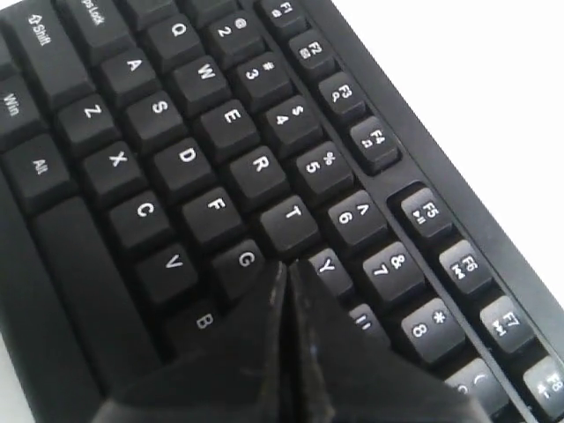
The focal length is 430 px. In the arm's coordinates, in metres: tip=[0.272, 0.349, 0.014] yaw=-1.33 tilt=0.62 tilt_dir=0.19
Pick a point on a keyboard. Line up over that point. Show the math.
Keyboard: at (190, 141)
Where the gripper would land: (286, 316)
Gap right in the image ~ -0.031 m
Gap up in the image ~ 0.053 m
Image right, in the arm's axes = (cos(yaw), sin(yaw)) = (cos(-1.33), sin(-1.33)) = (0.238, -0.971)
Image up, in the arm's axes = (-sin(yaw), cos(yaw)) = (0.971, 0.238)
Move = gap right * image right + gap up * image up = -0.031 * (0.238, -0.971) + 0.053 * (0.971, 0.238) = (0.044, 0.043) m
Goal = tip + move = (0.272, 0.349) + (0.044, 0.043) = (0.316, 0.392) m
Length of the move = sqrt(0.044**2 + 0.043**2) = 0.062 m
Lined up before the move (within 0.02 m)? 0.062 >= 0.02, so no
